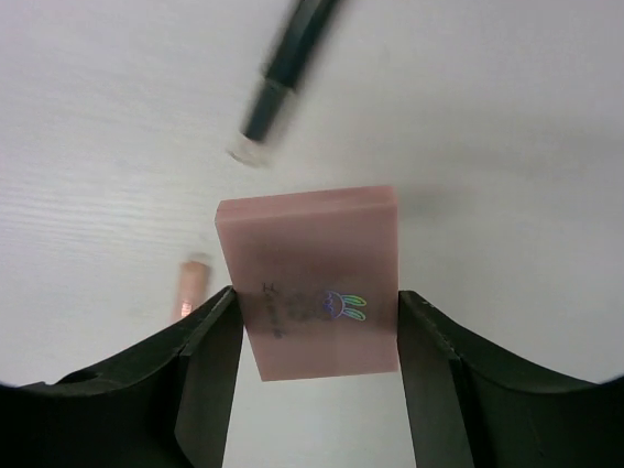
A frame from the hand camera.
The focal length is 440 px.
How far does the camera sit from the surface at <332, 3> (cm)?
about 16.1 cm
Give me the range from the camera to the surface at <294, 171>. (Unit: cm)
about 19.3 cm
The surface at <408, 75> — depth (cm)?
about 17.6 cm
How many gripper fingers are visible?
Two fingers.
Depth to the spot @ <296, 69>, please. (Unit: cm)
about 17.1 cm
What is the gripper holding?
It is holding a pinkish, block-shaped object with a small design on its face.
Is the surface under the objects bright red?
No, the surface is a pale whitish grey.
